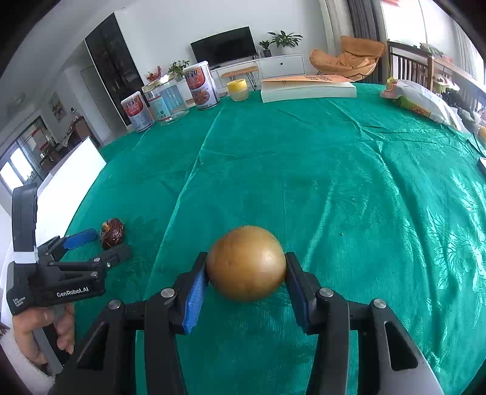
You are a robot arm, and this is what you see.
Prompt: Is the claim 'the round brownish-orange fruit near <245, 263> is nearer the camera than the thick book' true?
(A) yes
(B) no
Response: A

Prompt: To bring the camera into contact with one of the round brownish-orange fruit near <245, 263> or the thick book, which needs more travel?
(A) the thick book
(B) the round brownish-orange fruit
Response: A

